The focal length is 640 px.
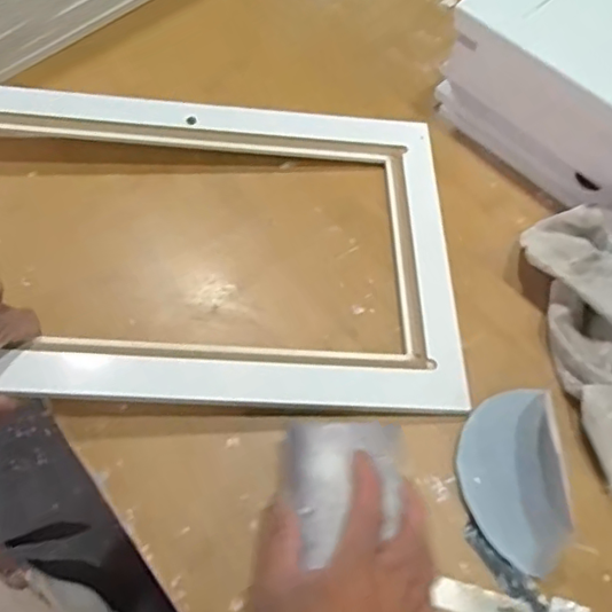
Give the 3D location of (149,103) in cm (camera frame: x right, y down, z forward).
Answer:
(-13.2, -17.1, 51.1)

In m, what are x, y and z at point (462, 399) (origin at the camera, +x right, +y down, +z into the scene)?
(0.108, 0.062, 0.469)

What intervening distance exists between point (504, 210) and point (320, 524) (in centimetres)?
29.7

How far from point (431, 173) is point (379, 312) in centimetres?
13.4

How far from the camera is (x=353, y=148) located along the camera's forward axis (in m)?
0.542

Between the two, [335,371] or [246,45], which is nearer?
[335,371]

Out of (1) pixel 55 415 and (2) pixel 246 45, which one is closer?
(1) pixel 55 415

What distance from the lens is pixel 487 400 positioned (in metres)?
0.478

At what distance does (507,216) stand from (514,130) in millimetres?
78

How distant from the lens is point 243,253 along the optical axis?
1.688 ft

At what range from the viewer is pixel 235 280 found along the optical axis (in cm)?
50.7

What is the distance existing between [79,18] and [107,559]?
860mm

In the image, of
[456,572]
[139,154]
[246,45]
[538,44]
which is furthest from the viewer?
[246,45]

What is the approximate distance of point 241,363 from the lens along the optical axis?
1.483ft

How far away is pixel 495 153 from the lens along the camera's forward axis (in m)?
0.566

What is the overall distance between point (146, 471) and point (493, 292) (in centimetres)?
28.9

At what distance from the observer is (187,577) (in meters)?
0.432

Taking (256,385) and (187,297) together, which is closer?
(256,385)

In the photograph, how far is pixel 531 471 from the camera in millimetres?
462

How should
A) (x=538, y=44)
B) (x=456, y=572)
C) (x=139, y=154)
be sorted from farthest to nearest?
(x=139, y=154), (x=538, y=44), (x=456, y=572)

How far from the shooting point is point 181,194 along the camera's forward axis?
1.752ft

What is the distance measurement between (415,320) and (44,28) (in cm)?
42.7

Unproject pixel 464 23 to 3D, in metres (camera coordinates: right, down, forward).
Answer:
(0.130, -0.231, 0.498)
